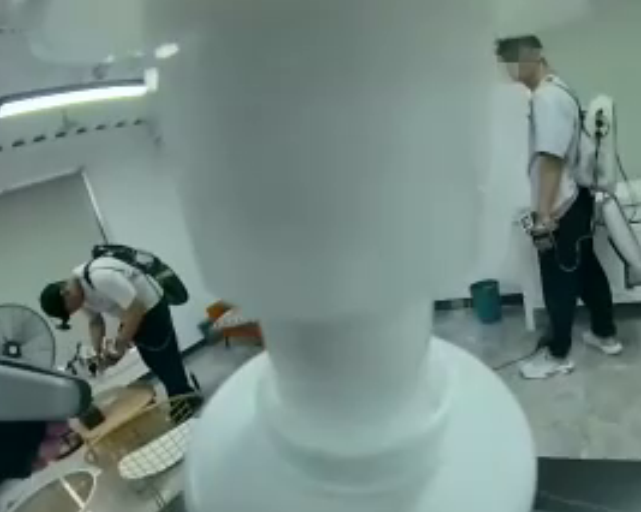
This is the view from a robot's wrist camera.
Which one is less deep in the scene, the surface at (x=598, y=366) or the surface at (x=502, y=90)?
surface at (x=598, y=366)
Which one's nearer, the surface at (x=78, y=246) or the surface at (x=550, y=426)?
surface at (x=550, y=426)
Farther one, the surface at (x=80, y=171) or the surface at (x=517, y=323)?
surface at (x=80, y=171)
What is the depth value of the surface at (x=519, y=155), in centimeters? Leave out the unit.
232
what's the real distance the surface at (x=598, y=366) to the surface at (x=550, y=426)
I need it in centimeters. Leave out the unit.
53
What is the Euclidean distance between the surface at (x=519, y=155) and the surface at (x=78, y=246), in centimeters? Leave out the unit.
440
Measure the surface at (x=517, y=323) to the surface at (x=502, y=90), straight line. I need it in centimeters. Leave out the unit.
163
